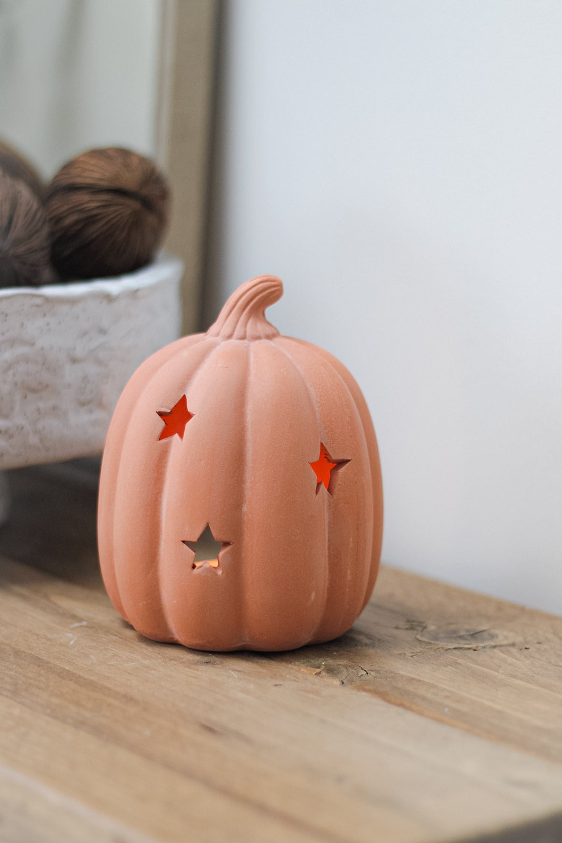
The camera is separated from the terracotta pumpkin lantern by 52.3 cm.
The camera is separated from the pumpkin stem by 55.0 cm.
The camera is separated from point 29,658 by 53.4 cm.
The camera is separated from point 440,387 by 64.0 cm.
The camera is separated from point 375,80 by 64.8 cm.
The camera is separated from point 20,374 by 60.8 cm.
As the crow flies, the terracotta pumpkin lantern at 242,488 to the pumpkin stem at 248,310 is 8.1 cm.
